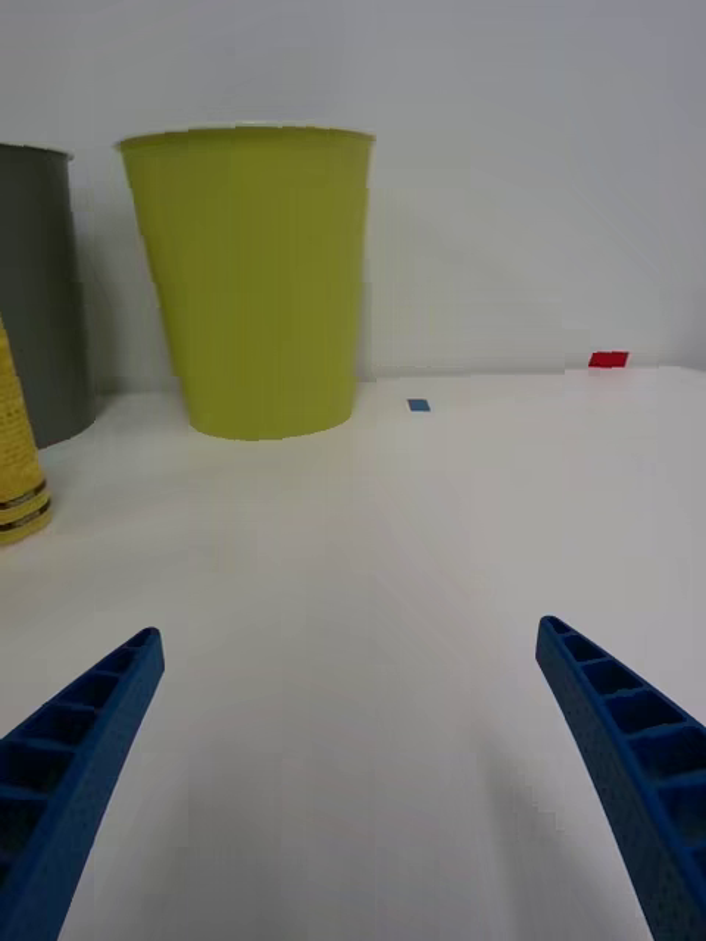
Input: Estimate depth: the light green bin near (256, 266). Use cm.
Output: 42.2 centimeters
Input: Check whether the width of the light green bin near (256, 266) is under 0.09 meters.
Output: no
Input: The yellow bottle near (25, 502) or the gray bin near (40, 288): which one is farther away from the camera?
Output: the gray bin
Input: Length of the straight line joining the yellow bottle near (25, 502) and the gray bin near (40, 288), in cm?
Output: 20.2 centimeters
